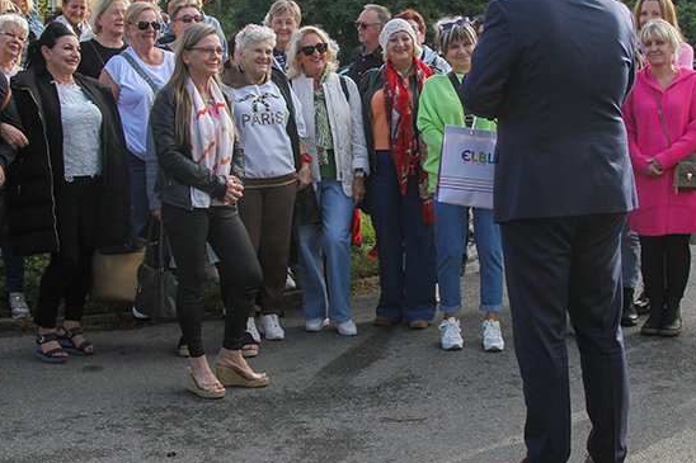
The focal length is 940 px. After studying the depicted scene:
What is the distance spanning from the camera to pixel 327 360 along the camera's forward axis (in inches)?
232

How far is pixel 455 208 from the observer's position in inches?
243

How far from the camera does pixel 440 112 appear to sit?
6.23 m

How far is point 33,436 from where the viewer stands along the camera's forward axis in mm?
4571

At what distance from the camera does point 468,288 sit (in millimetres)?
7822

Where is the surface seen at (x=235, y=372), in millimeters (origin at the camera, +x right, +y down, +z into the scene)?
(-638, 797, 5358)

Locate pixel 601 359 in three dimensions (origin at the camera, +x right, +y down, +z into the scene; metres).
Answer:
(1.03, 0.52, 3.83)

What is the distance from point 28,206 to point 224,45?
5.38ft

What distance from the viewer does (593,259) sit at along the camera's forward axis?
3.78 metres

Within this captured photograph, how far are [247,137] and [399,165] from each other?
3.64ft

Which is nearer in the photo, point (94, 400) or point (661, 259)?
point (94, 400)

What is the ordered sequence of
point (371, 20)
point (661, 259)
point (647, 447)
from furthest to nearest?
point (371, 20)
point (661, 259)
point (647, 447)

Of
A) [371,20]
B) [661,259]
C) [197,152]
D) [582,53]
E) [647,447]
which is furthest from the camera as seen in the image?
[371,20]

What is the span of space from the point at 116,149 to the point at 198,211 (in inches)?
45.5

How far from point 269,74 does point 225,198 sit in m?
1.36

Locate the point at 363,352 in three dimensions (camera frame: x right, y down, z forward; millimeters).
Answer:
(102, 773, 6063)

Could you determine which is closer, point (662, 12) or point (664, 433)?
point (664, 433)

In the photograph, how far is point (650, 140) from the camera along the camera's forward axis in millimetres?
6359

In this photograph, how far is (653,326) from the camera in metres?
6.33

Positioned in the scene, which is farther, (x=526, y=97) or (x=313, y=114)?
(x=313, y=114)

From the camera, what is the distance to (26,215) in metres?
5.74

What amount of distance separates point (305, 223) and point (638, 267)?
248cm

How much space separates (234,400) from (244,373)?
25 centimetres
